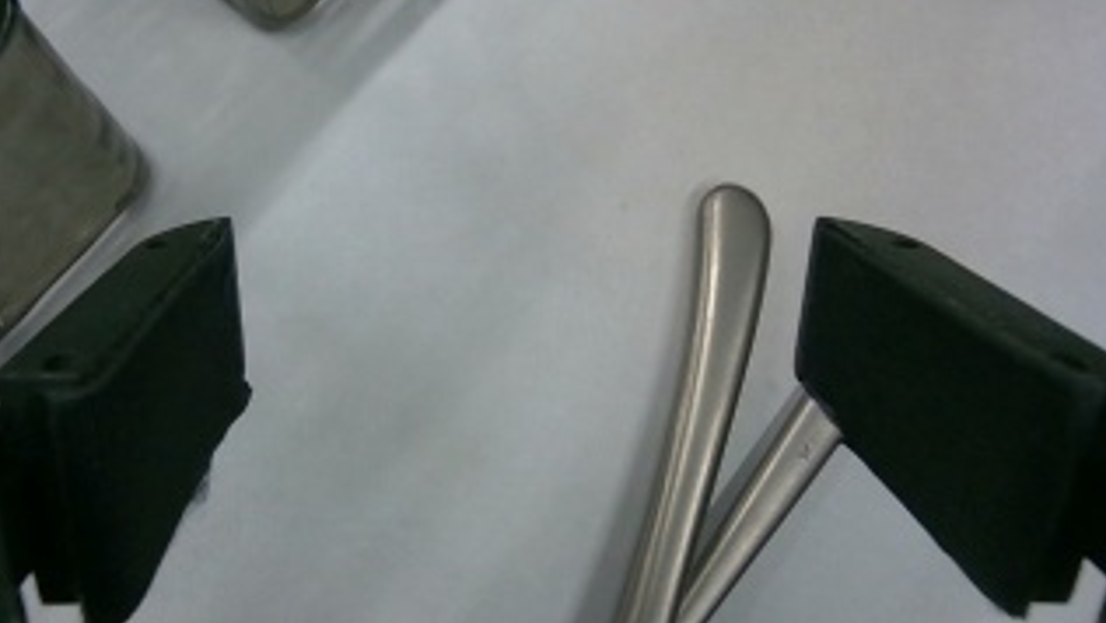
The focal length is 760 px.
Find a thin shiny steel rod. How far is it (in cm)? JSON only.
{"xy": [757, 498], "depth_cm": 17.4}
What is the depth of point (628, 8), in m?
0.207
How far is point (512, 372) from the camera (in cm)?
17.9
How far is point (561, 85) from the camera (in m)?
0.200
